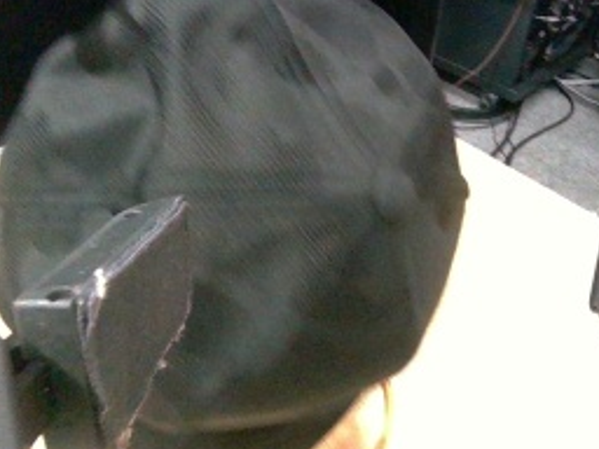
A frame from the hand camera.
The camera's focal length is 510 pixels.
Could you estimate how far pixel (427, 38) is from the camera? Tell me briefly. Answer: Maybe 1.651 meters.
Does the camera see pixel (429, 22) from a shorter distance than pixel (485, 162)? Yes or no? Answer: No
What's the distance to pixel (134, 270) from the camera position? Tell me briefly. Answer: I'd say 0.077 meters.
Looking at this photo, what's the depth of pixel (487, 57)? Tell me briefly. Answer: Depth: 1.573 meters.
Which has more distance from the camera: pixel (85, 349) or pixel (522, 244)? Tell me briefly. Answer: Pixel (522, 244), by depth.
